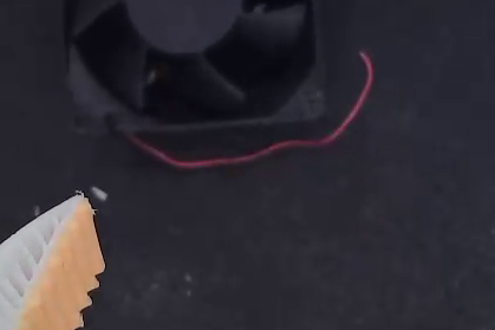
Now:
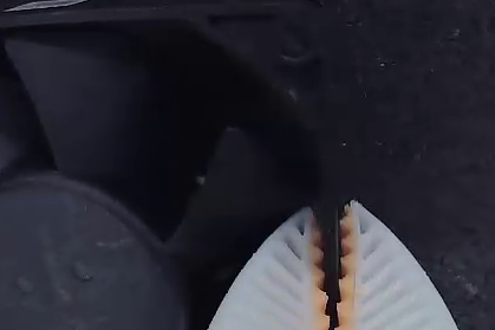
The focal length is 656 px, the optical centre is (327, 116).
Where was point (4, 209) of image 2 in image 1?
out of view
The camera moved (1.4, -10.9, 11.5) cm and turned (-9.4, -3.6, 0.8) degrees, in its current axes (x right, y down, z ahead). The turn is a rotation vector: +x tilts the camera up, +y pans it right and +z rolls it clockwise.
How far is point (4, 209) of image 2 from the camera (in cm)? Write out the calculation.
Match in image 1: out of view, so can't triangulate
Depth by eye ≈ 10.0 cm
